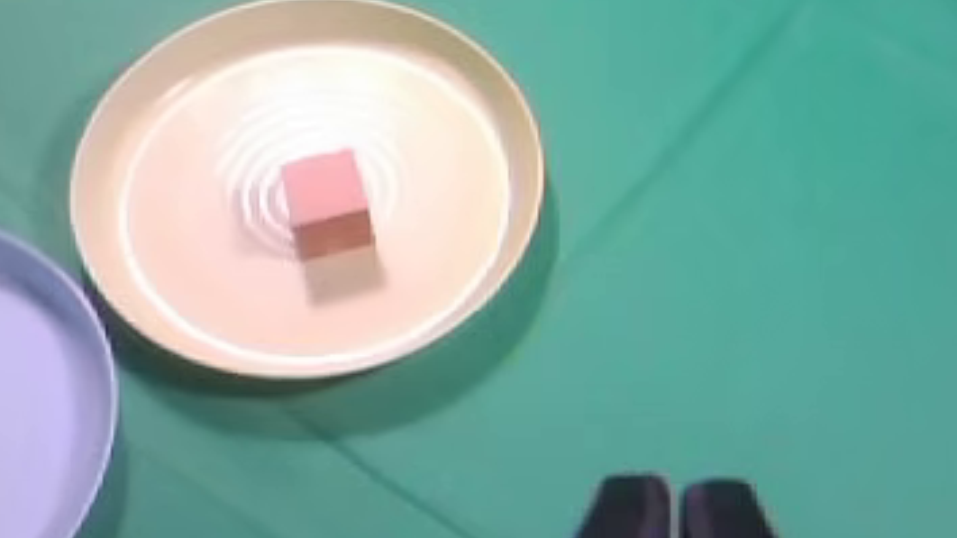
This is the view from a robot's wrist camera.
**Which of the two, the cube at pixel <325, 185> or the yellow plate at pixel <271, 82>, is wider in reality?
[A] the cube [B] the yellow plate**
[B]

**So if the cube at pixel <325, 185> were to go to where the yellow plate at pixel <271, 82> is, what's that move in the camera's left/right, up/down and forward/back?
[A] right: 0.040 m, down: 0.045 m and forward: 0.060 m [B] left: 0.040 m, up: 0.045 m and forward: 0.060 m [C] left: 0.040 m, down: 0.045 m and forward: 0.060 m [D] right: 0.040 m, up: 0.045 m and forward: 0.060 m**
[B]

